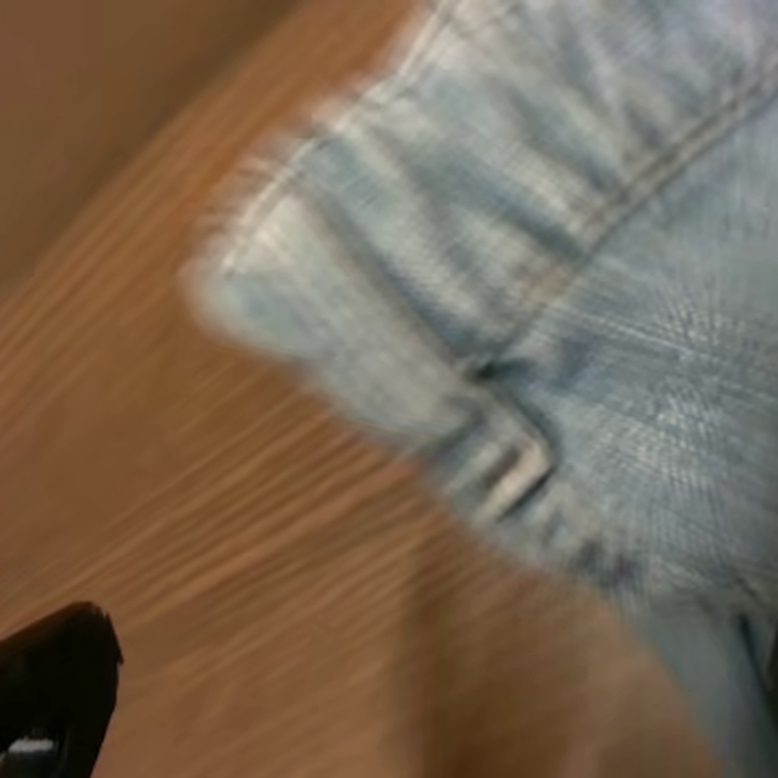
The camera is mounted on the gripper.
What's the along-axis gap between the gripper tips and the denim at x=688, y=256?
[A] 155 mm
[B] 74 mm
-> B
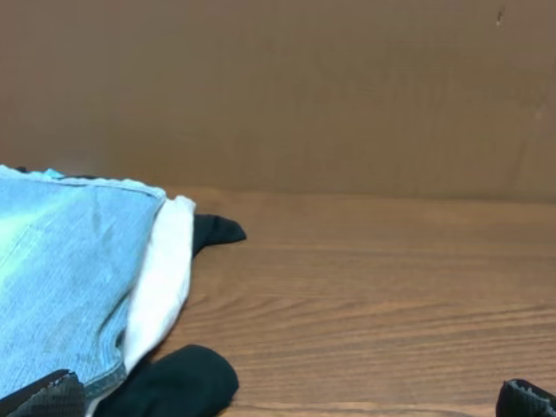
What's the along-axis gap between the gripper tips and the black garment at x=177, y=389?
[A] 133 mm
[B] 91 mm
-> A
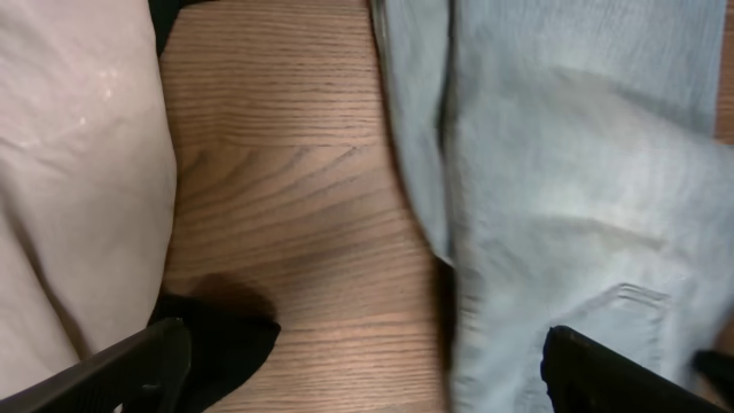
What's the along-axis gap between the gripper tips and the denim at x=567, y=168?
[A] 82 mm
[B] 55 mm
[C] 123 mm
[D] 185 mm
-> D
